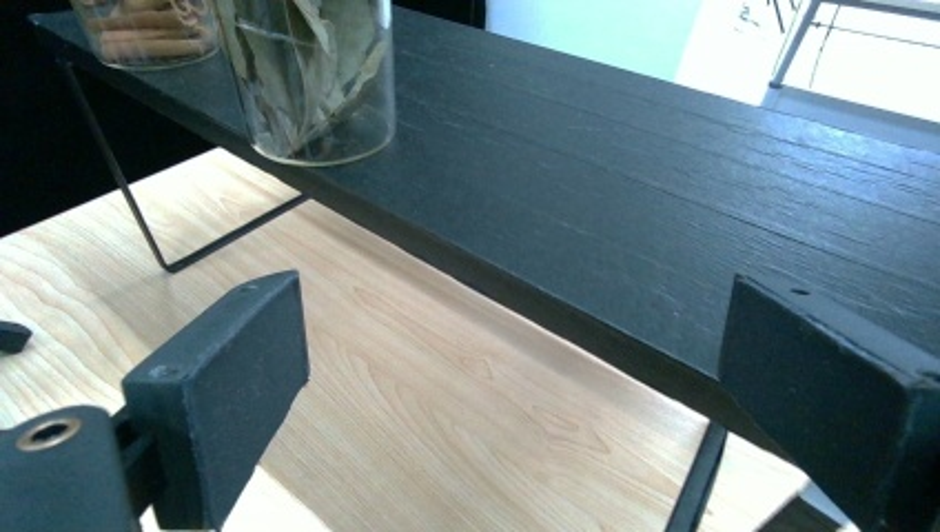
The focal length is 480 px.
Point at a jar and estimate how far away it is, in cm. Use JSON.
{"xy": [309, 47], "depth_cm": 17.2}
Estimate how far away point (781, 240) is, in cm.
17.1
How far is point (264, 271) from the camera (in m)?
0.455
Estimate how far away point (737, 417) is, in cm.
12.1
